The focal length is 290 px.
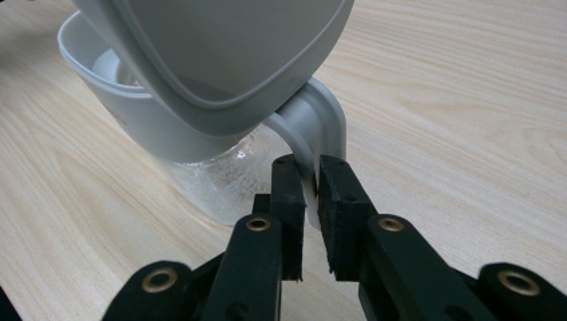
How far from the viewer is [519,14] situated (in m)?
0.25

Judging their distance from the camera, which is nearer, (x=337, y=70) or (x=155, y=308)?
(x=155, y=308)

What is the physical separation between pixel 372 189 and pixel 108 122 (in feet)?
0.67

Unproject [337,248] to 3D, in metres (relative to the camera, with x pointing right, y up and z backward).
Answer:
(0.014, -0.023, -0.077)

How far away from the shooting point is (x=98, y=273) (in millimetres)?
161

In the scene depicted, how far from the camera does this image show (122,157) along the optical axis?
0.21 metres

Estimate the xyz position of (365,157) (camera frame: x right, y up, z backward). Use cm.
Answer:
(5.3, 0.2, -18.5)

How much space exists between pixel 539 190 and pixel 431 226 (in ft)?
0.22

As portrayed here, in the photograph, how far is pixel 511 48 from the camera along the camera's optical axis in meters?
0.23

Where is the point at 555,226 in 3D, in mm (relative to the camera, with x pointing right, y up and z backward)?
(142, -35, -150)

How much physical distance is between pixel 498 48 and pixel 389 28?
0.281 feet

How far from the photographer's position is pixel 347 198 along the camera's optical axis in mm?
77

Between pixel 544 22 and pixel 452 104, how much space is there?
131 mm

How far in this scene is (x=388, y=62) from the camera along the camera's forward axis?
0.23 metres

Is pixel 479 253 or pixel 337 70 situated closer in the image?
pixel 479 253

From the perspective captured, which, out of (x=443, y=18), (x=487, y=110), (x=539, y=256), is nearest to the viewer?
(x=539, y=256)

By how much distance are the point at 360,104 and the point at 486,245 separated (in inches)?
4.53

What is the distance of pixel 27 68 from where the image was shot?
0.924 feet

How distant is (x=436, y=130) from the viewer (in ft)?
0.63

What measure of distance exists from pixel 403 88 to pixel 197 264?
0.18m

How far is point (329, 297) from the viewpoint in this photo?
0.14 m

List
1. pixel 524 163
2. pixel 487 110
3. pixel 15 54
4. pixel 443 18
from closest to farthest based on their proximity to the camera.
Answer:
pixel 524 163 < pixel 487 110 < pixel 443 18 < pixel 15 54

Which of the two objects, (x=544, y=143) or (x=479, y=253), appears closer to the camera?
(x=479, y=253)
